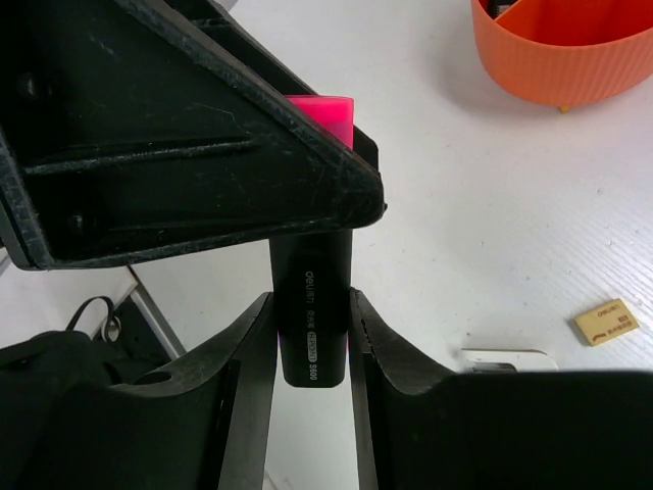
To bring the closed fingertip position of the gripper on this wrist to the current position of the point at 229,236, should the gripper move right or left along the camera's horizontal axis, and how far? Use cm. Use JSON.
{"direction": "left", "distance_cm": 1.9}

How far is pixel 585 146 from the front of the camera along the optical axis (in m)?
0.313

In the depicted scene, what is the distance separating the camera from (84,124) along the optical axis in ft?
0.293

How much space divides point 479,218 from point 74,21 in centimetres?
30.8

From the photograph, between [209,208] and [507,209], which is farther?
[507,209]

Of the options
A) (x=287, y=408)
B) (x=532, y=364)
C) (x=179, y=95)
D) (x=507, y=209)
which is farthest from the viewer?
(x=287, y=408)

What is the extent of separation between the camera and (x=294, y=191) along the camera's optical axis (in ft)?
0.317

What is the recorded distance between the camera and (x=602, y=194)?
0.302 m

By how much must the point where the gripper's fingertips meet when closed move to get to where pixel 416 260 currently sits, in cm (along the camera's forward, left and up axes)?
(19.7, -8.1, 0.8)

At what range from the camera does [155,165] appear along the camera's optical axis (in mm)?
93

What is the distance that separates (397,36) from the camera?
1.303 ft

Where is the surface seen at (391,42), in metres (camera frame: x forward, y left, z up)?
(0.398, -0.063, 0.204)

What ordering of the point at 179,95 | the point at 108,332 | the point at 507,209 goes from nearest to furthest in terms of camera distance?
the point at 179,95, the point at 507,209, the point at 108,332

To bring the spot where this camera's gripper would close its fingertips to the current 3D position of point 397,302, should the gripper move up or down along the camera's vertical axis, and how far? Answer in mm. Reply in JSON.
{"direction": "down", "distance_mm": 28}

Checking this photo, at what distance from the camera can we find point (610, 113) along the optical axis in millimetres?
310

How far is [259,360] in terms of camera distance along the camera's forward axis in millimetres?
99

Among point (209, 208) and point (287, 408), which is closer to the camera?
point (209, 208)

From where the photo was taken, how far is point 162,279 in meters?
0.451

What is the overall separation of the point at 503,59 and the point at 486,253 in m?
0.145

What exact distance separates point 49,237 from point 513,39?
28.2 cm

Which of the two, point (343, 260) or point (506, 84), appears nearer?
point (343, 260)

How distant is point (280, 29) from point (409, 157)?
23.1cm

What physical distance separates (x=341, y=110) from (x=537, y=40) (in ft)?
0.879

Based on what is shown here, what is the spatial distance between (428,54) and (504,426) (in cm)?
40.9

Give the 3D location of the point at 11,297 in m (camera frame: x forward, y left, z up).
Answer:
(0.543, 0.432, -0.068)

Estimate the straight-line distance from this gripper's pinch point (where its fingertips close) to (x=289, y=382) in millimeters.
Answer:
32

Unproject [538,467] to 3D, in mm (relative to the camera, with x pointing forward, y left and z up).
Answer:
(29, -15, -16)
